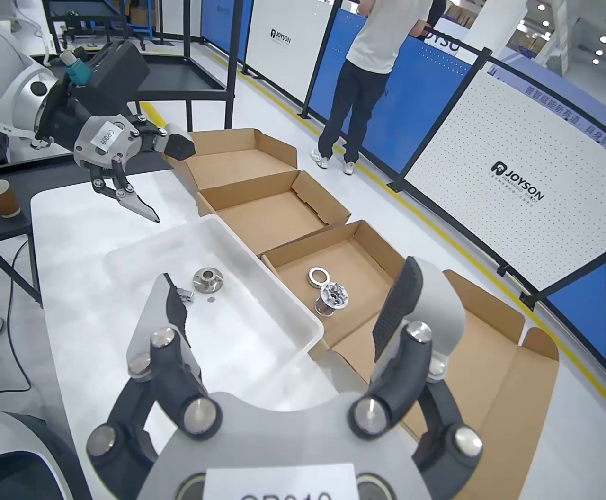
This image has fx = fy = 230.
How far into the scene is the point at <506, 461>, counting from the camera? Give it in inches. About 9.6 in
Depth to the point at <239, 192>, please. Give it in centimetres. About 58.6 cm
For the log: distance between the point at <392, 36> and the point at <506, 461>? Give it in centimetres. About 185.1 cm
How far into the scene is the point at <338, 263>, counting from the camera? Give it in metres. About 0.550 m
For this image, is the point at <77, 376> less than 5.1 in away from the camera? No
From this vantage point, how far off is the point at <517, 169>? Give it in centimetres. About 142.5 cm
